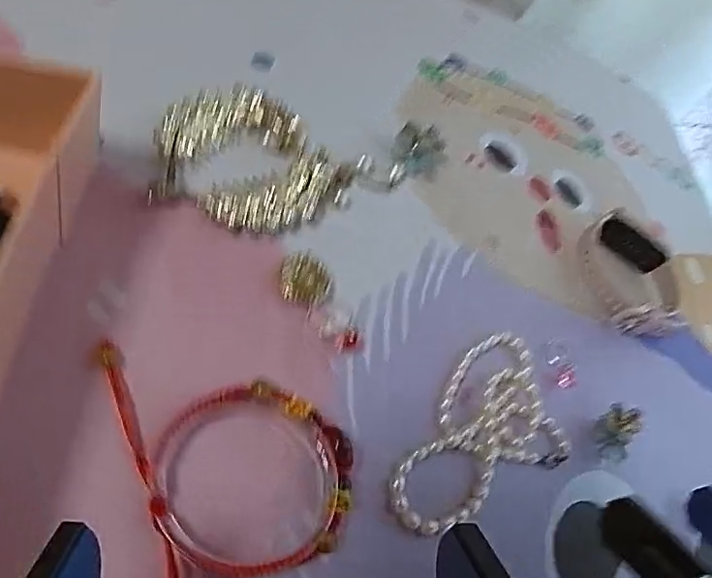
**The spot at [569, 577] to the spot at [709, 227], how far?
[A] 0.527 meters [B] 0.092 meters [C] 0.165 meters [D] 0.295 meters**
[D]

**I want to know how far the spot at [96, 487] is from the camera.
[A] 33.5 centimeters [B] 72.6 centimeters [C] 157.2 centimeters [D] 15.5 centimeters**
[D]

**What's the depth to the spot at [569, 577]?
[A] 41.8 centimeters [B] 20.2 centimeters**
[B]

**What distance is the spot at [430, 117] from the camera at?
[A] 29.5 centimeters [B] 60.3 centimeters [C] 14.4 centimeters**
[A]

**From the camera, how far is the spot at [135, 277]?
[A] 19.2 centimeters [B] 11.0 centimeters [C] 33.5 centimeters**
[A]

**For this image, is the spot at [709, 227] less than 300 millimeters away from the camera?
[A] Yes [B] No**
[B]

